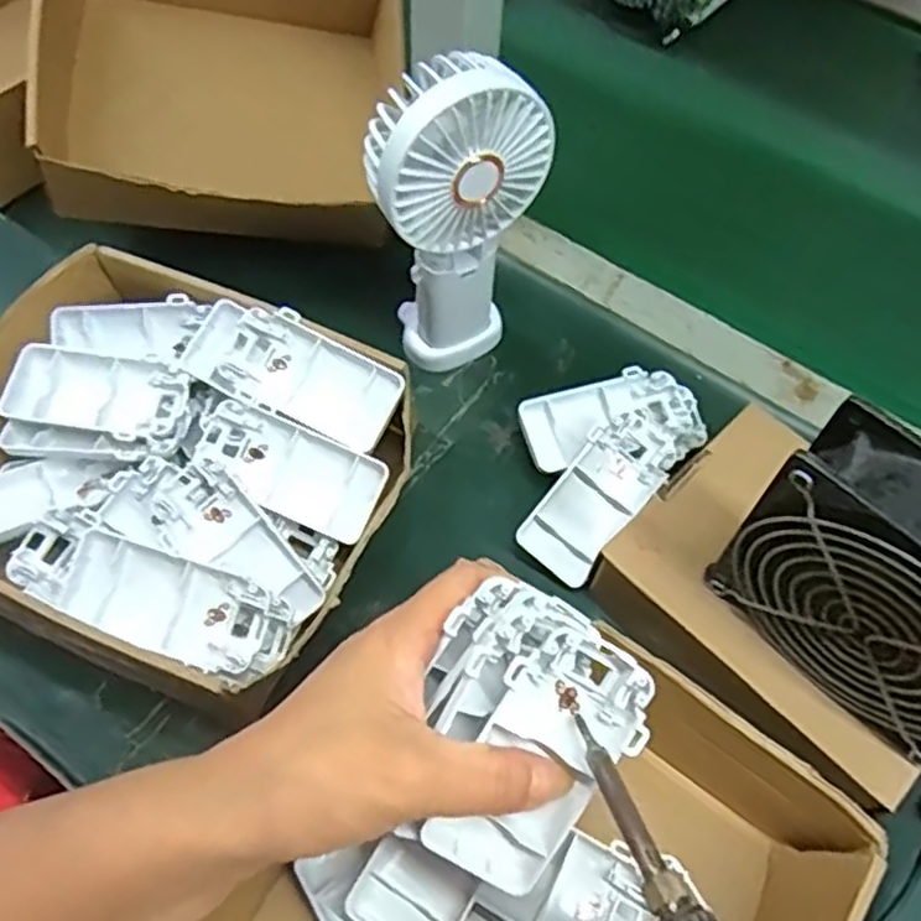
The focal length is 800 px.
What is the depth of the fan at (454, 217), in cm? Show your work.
Edges: (498, 59), (409, 359)
Physical span ~ 16.7 cm
Span in pixels = sqrt((498 - 409)**2 + (359 - 59)**2) = 313 px
Depth = focal length * physical span / span in pixels = 800 * 16.7 / 313 = 42.7 cm
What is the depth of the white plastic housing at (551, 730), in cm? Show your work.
Edges: (598, 634), (427, 849)
Physical span ~ 9.7 cm
Span in pixels = sqrt((598 - 427)**2 + (849 - 634)**2) = 275 px
Depth = focal length * physical span / span in pixels = 800 * 9.7 / 275 = 28.2 cm
